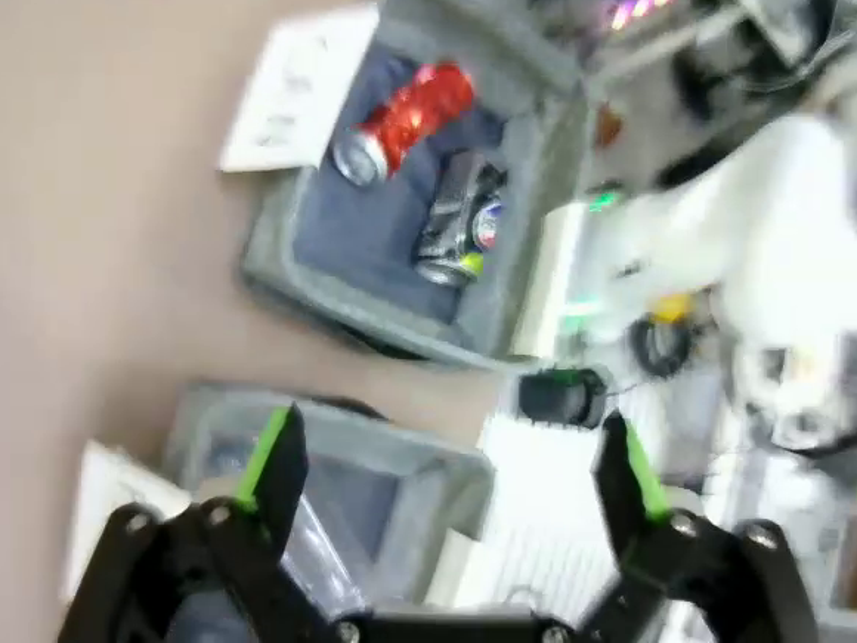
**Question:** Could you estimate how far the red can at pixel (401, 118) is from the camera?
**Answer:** 40.5 centimetres

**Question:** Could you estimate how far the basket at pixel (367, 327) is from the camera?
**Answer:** 33.0 centimetres

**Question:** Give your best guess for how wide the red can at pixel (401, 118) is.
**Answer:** 4.1 centimetres

